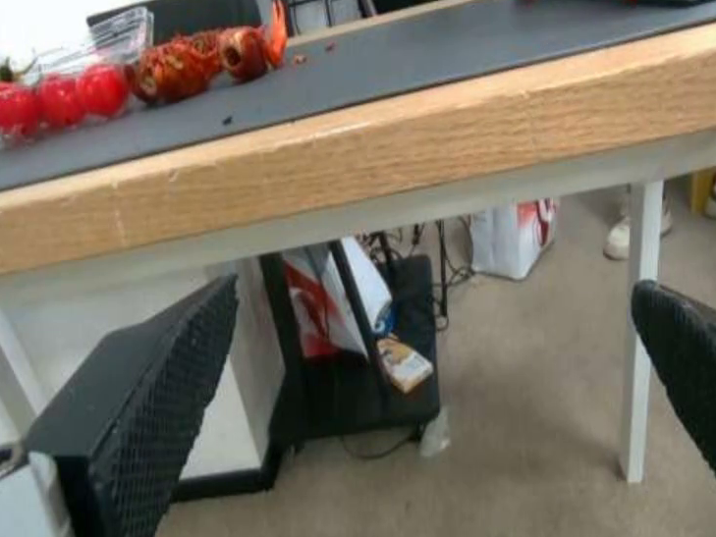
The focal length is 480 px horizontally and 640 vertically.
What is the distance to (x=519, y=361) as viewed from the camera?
131.8 cm

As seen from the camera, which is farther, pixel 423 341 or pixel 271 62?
pixel 423 341

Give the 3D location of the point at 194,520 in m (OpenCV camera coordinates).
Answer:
(-0.391, 0.459, 1.185)

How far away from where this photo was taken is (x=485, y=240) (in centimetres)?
166.6

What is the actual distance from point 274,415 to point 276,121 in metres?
1.12

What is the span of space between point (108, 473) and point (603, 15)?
26.4cm

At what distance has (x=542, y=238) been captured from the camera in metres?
1.69

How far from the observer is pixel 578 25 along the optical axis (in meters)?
0.24

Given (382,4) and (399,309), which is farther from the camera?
(382,4)

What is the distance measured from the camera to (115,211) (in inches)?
7.62

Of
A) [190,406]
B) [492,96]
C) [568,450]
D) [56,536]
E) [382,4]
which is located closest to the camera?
[56,536]

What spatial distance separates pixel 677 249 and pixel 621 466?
822 mm

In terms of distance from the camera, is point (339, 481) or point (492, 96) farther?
point (339, 481)

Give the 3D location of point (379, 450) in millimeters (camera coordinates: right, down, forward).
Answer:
(58, 345, 1205)

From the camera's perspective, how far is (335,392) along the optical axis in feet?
4.19

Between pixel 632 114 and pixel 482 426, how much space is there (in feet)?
3.60

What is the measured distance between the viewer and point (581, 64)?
0.566 feet

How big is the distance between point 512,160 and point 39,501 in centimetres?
15.4

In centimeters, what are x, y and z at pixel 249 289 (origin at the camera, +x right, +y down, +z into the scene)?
(-26.5, 3.9, 121.5)

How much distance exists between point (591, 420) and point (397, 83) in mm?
1095

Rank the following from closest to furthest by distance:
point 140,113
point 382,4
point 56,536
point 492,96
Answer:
point 56,536, point 492,96, point 140,113, point 382,4

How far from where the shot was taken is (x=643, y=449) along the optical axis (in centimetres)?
92.6

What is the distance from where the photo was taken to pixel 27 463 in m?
0.07
